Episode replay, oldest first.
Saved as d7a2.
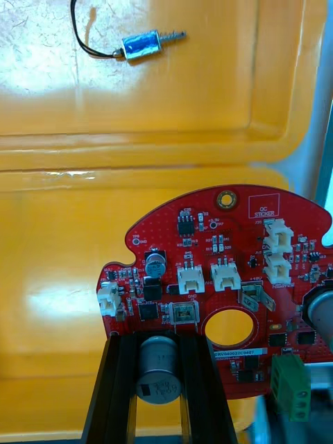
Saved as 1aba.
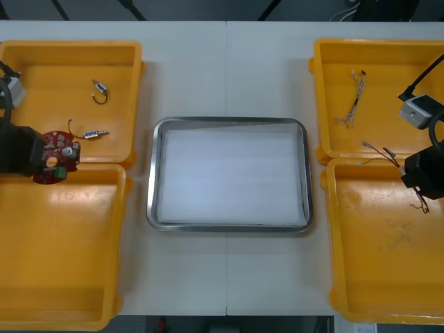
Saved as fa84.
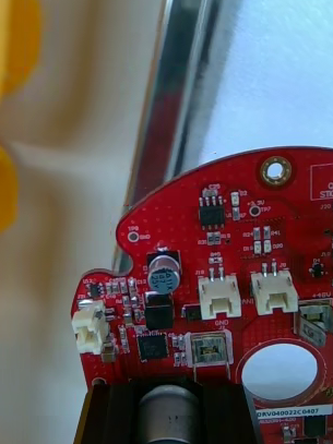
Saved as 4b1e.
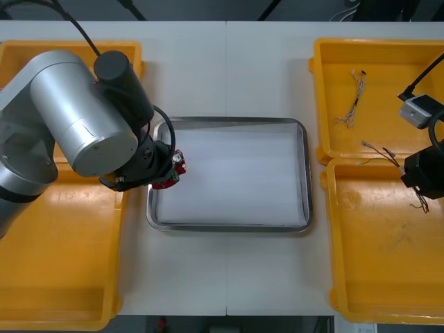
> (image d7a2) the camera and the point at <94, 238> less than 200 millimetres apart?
no
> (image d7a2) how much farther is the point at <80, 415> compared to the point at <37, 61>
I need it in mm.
about 92 millimetres
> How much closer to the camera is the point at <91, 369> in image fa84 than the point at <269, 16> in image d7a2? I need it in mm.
111 millimetres
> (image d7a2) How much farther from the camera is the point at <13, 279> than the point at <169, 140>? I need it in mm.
about 83 millimetres
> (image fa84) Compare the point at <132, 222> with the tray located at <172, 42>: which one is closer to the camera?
the point at <132, 222>
